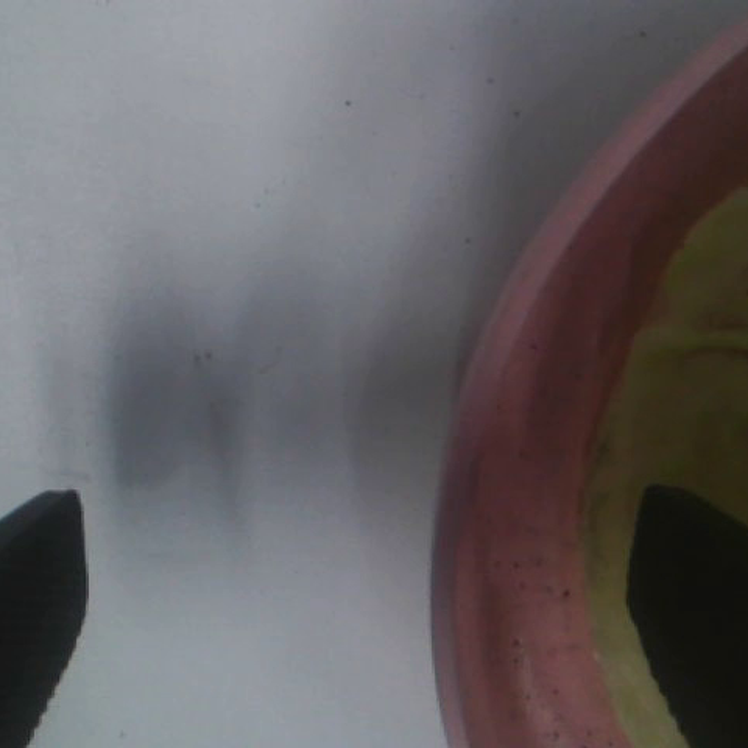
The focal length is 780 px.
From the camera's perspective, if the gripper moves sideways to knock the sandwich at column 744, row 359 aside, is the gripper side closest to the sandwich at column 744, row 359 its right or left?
right

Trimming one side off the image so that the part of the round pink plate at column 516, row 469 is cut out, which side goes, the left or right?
right

